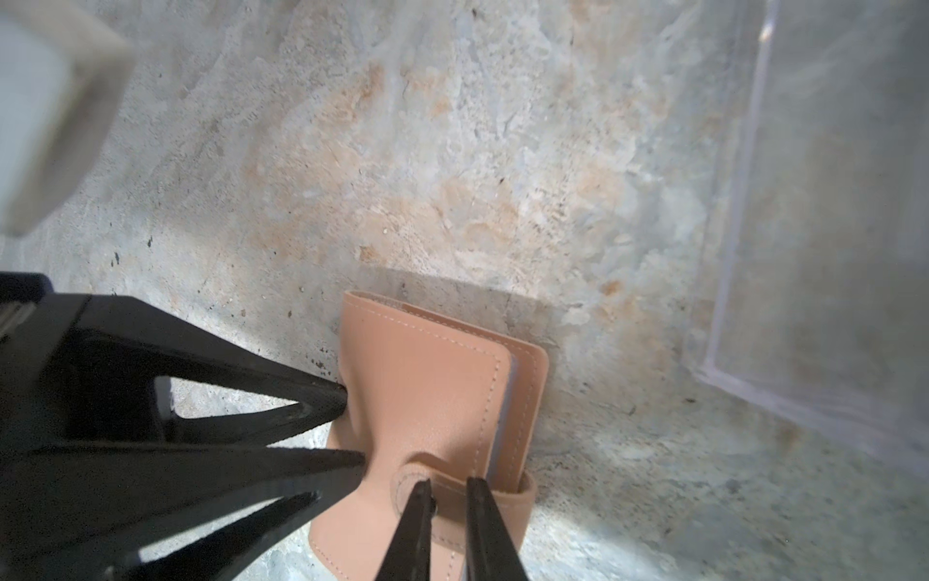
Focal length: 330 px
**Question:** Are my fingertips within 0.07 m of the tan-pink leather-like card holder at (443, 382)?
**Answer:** Yes.

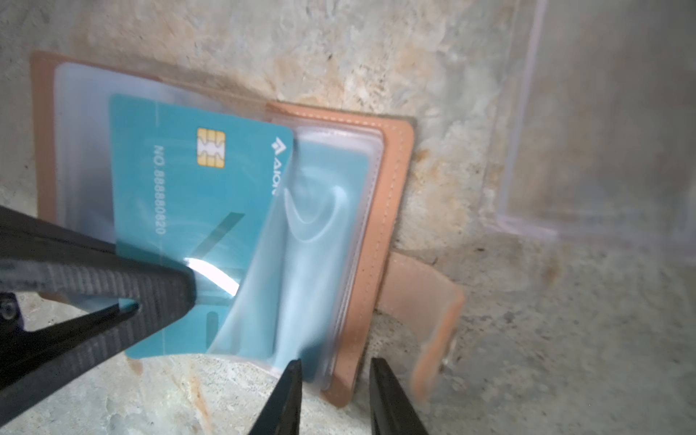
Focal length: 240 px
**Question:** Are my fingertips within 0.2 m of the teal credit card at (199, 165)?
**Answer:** Yes.

